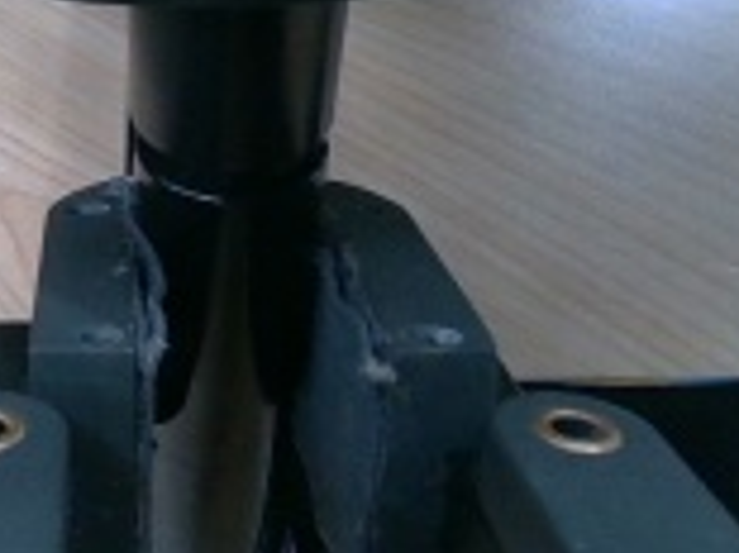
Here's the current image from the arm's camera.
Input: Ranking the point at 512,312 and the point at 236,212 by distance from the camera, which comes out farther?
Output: point at 512,312
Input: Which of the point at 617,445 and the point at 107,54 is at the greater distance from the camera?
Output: point at 107,54
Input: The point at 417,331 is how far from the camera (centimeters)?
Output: 8.0
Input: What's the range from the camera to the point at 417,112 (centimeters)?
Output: 22.0
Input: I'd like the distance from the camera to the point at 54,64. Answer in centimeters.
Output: 21.7
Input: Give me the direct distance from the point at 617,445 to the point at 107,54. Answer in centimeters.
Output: 17.5
